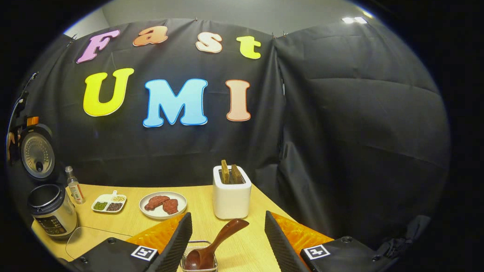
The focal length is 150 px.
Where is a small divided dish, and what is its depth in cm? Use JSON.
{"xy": [109, 203], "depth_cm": 45.2}
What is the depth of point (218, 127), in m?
0.867
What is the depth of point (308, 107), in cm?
76.3
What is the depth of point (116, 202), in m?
0.477
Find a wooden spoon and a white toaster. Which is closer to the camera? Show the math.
Wooden spoon: pixel (215, 245), depth ≈ 21.3 cm
White toaster: pixel (231, 194), depth ≈ 44.5 cm
Comparison: 21.3 < 44.5
Answer: wooden spoon
